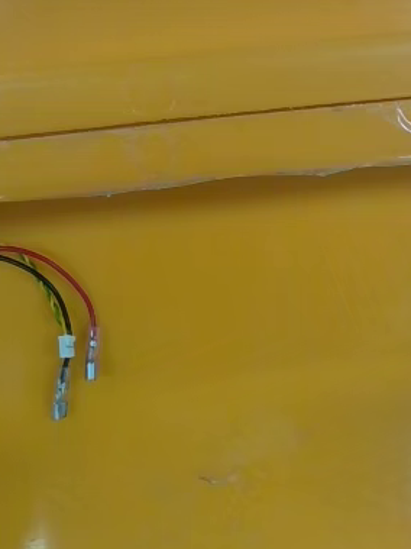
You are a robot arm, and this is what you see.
Q1. The point at (310, 22) — depth? Measure in m. Answer in a sentence.
A1. The range from the camera to the point at (310, 22) is 0.205 metres.

Q2. Which is nearer to the camera, would you say: the point at (372, 122) or the point at (100, 545)? Answer in a sentence.
A2. Of the point at (372, 122) and the point at (100, 545), the camera is closer to the point at (372, 122).

Q3. What's the distance from my viewpoint to the point at (100, 235)? Measure in m. Answer in a sentence.
A3. From where the picture was taken, the point at (100, 235) is about 0.219 metres away.

Q4. Say the depth of the point at (320, 522). Measure in m. Answer in a sentence.
A4. The point at (320, 522) appears at a camera distance of 0.252 metres.

Q5. The point at (19, 499) and the point at (280, 3): which one is nearer to the camera? Answer in a sentence.
A5. Between the point at (280, 3) and the point at (19, 499), the nearer to the camera turns out to be the point at (280, 3).

